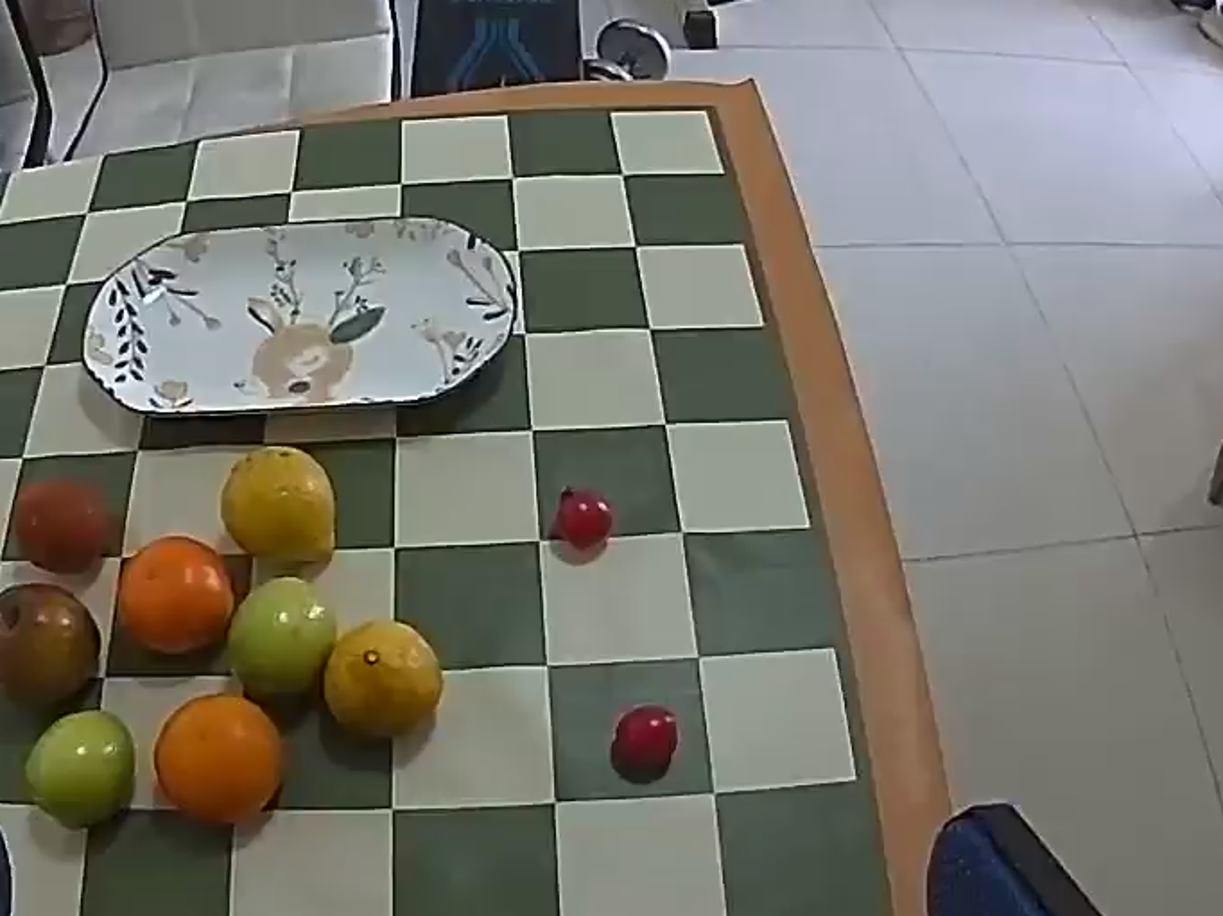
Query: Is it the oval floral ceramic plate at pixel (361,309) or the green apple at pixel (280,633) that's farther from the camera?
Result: The oval floral ceramic plate.
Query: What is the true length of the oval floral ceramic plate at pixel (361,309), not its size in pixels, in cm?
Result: About 27.6 cm.
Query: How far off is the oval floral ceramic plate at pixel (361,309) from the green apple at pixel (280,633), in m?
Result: About 0.249 m.
